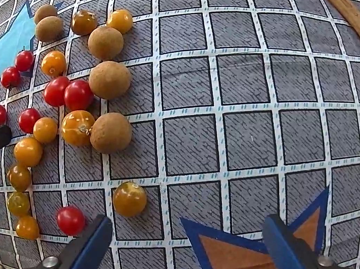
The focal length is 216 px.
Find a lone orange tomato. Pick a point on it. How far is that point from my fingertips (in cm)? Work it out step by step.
Where the fingertips would meet: at (188, 219), depth ≈ 12.9 cm
Lone orange tomato: at (129, 203), depth ≈ 12.6 cm
Forward = object depth - fingertip depth = 12.6 - 12.9 = -0.3 cm
Right of the fingertips ≈ -3.6 cm
Down from the fingertips ≈ -1.0 cm
Distance = sqrt(forward^2 + right^2 + down^2) = sqrt((-0.3)^2 + (-3.6)^2 + (-1.0)^2) = 3.7 cm
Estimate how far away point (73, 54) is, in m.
0.148
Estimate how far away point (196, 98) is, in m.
0.140
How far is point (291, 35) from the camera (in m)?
0.136
